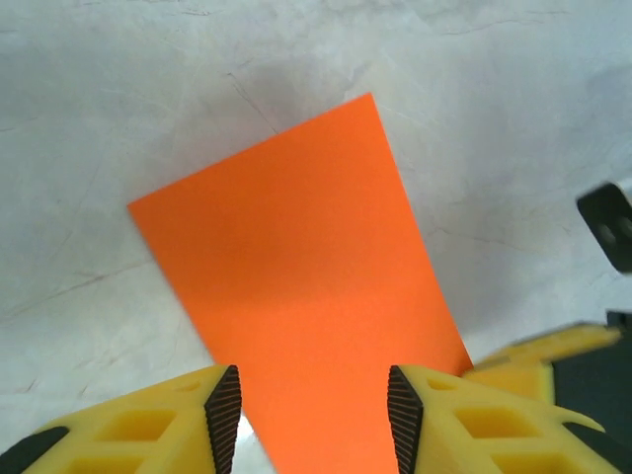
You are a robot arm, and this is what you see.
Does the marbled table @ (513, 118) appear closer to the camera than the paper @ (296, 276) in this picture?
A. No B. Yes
A
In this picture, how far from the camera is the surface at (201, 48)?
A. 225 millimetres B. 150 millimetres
B
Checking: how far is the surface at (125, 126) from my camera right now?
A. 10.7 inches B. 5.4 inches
B
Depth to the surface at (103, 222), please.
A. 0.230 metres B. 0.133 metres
B
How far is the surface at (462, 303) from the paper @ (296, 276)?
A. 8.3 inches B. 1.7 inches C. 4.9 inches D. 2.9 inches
C
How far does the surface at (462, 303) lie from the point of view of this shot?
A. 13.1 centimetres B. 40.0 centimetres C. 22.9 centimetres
C
